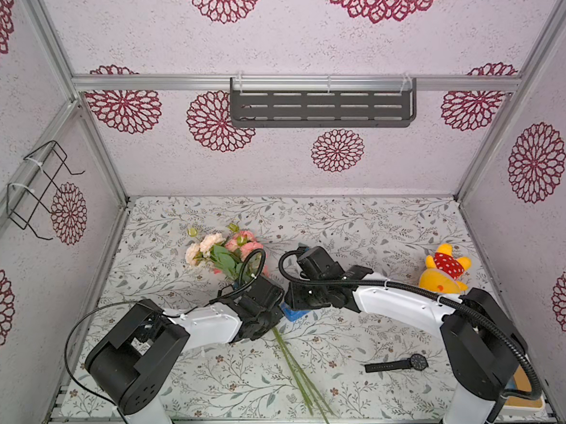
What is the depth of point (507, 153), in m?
1.05
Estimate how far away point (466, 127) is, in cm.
108.3
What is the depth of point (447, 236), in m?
1.14
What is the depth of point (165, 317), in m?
0.52
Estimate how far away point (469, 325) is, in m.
0.47
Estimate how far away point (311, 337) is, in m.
0.92
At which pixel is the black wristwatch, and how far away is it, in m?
(418, 361), 0.873 m
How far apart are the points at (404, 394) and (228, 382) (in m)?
0.42
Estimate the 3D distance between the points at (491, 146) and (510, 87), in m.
0.19
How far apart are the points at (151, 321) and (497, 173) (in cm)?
107.7
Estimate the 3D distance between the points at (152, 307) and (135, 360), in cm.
7.7
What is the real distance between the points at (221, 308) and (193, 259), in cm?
38.9
